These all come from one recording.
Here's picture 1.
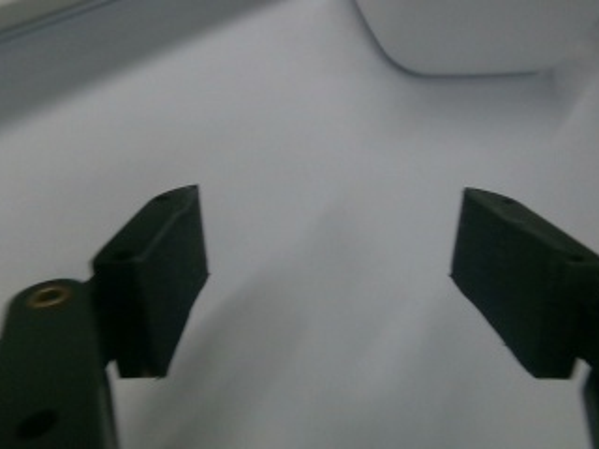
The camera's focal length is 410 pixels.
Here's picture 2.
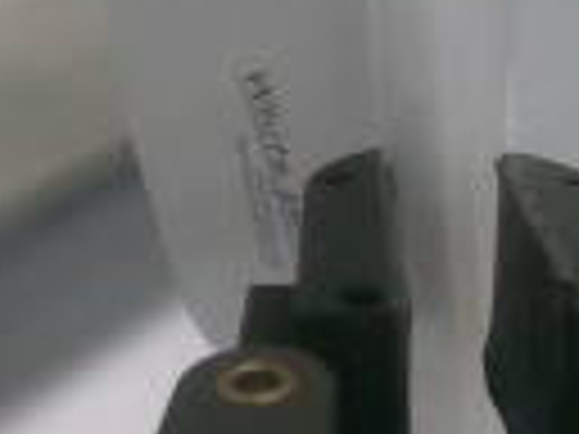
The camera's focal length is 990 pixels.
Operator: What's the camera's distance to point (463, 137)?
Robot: about 4.8 inches
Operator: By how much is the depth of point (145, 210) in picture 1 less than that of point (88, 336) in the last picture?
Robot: 6.4 inches
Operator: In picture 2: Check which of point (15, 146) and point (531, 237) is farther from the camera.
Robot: point (15, 146)
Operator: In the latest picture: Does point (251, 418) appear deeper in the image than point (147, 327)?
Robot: no
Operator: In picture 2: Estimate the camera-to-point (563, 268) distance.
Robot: about 3.4 inches
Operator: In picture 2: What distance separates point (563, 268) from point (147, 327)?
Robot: about 7.2 inches
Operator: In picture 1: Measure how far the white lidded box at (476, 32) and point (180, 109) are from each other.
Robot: about 5.7 inches
